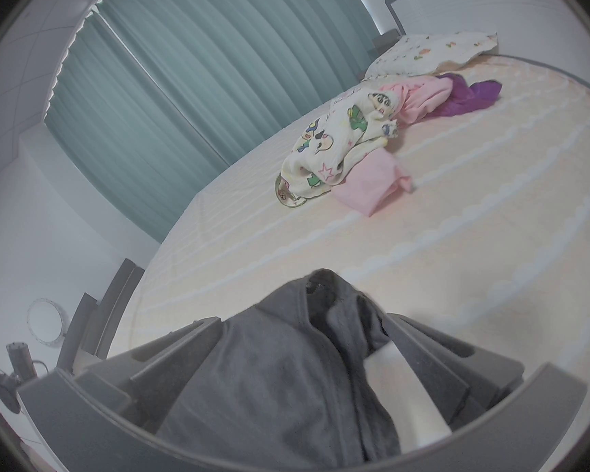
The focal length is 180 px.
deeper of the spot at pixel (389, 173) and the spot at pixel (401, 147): spot at pixel (401, 147)
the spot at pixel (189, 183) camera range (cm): 161
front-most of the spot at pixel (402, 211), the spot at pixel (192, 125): spot at pixel (402, 211)
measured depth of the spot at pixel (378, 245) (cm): 17
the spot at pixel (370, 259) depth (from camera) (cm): 17
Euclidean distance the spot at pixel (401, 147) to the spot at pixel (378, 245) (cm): 20
